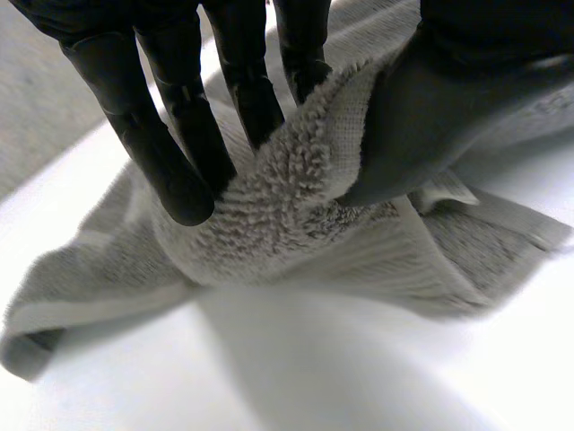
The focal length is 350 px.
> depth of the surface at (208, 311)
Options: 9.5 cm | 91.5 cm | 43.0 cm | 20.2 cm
20.2 cm
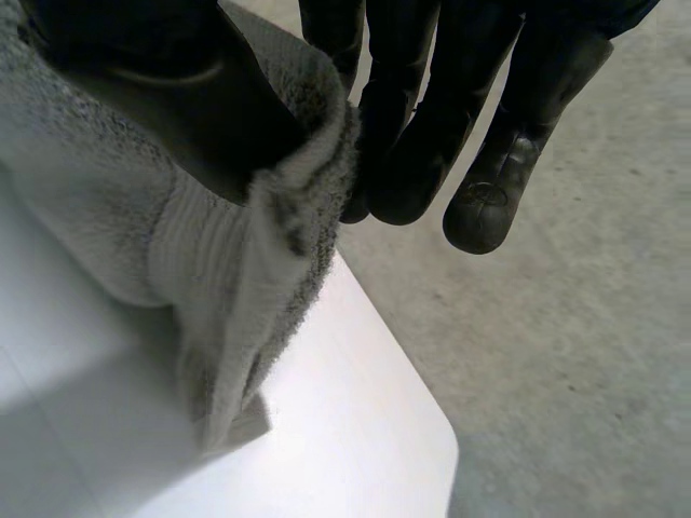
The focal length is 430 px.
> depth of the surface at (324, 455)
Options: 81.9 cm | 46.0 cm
46.0 cm
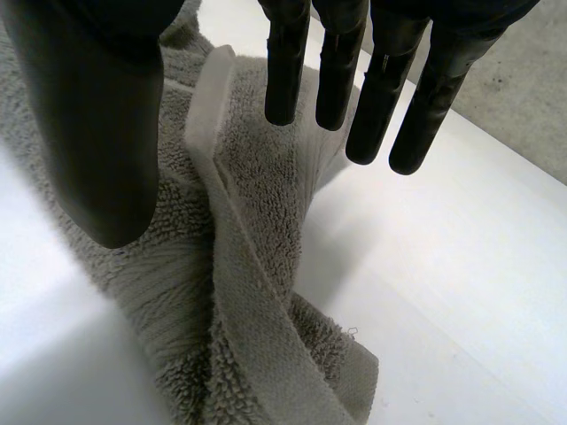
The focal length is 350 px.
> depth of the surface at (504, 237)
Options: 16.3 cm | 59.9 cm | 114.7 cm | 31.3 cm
31.3 cm
